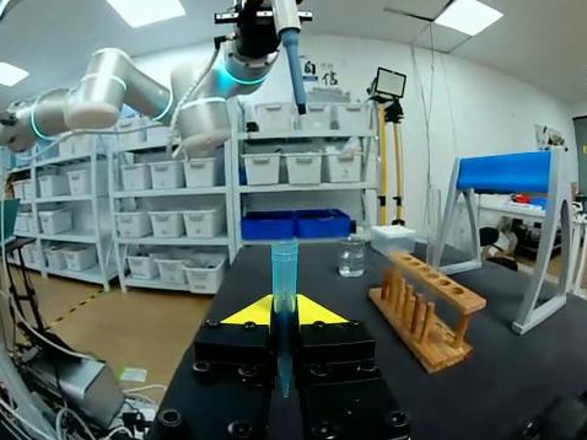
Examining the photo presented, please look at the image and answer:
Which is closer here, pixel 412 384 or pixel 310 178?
pixel 412 384

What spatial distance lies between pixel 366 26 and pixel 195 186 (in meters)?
2.373

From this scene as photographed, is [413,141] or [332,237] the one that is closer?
[332,237]

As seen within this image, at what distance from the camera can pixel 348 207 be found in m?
2.575

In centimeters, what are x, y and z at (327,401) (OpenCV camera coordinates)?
(1.3, 6.6, 7.6)

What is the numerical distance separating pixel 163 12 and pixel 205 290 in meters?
2.522

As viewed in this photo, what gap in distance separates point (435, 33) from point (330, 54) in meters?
1.287

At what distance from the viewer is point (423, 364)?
0.252 m

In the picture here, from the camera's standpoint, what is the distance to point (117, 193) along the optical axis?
1936 millimetres

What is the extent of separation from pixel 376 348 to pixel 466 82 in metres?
3.575

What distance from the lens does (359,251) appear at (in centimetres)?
57.7

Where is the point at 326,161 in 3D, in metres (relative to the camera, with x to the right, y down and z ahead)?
(0.253, -0.449, 1.958)

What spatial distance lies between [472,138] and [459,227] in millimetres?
1135

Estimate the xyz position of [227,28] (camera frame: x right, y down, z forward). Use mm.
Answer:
(-678, -1979, 2100)

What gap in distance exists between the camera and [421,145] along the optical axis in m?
2.525

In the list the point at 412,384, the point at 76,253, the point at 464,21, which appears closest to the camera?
the point at 412,384

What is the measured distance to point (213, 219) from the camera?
2.031m

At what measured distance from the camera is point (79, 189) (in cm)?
188.7

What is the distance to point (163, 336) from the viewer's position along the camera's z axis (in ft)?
4.819

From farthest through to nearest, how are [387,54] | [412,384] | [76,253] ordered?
1. [387,54]
2. [76,253]
3. [412,384]

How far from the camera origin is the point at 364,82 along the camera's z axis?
2414 mm

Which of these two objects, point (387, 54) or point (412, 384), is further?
point (387, 54)

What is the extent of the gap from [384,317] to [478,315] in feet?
0.549
